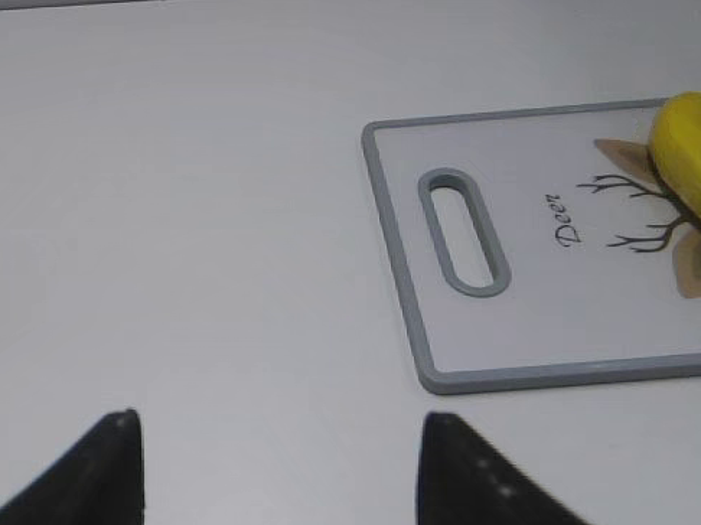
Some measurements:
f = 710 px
Need the left-right offset of the banana wrt the fingertips. (in cm) 25.5 cm right
How far in front of the end effector tip, along its axis, is the banana? (in cm) 34.0 cm
